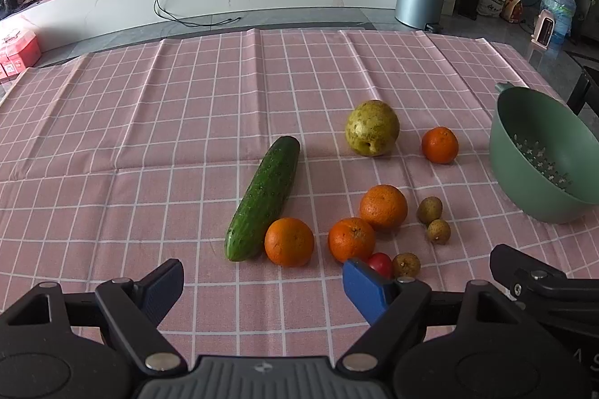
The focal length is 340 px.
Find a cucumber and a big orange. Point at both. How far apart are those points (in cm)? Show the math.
Cucumber: at (272, 183), depth ~ 32.5 cm
Big orange: at (351, 238), depth ~ 28.2 cm
Difference in the image plane ~ 8.3 cm
Depth difference = 32.5 - 28.2 = 4.3 cm
Distance = sqrt(difference in the image plane**2 + depth difference**2) = sqrt(8.3**2 + 4.3**2) = 9.3 cm
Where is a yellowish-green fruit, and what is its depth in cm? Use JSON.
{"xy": [372, 126], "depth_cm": 34.1}
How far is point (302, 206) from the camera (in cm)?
34.9
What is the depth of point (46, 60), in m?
1.515
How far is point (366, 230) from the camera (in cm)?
28.7
